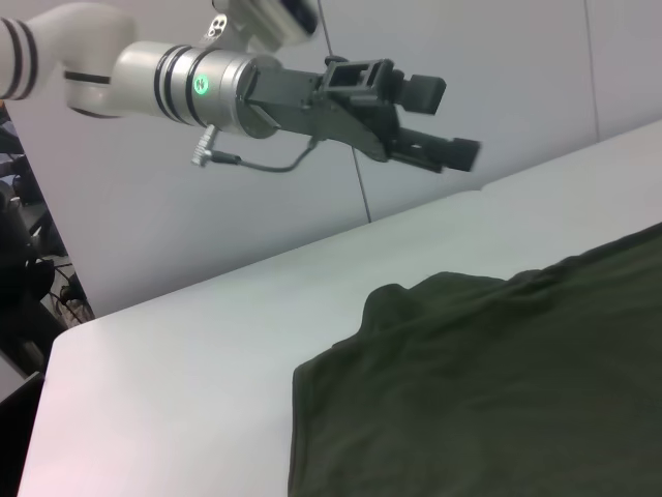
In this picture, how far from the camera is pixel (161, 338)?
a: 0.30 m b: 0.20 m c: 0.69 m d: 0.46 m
c
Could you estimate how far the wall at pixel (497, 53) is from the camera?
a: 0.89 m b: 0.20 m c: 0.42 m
a
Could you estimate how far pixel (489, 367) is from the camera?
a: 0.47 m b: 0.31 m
a
